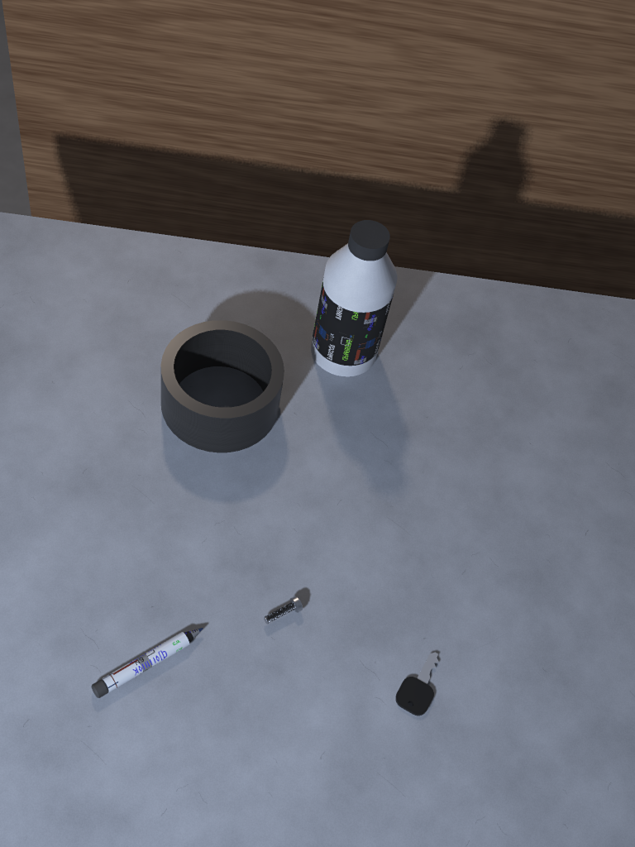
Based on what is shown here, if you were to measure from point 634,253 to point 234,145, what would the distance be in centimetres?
53.6

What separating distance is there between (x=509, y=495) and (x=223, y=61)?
2.054ft

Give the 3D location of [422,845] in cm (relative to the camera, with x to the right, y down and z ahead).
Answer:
(6.7, 27.2, 67.8)

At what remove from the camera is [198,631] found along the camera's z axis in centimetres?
73.5

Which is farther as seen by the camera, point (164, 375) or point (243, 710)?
point (164, 375)

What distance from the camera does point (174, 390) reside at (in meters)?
0.798

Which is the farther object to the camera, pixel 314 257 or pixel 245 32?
pixel 245 32

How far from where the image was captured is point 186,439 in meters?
0.825

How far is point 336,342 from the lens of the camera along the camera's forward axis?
2.801 feet

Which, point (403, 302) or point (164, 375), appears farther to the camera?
point (403, 302)

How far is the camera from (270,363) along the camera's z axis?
82.5 cm

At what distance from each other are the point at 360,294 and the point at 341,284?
0.054 ft

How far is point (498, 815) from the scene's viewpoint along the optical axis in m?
0.695

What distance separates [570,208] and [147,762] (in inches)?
35.65

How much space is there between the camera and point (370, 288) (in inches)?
31.66

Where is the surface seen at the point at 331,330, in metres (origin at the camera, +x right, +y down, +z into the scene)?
(0.011, -0.075, 0.847)

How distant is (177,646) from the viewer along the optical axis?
2.376ft
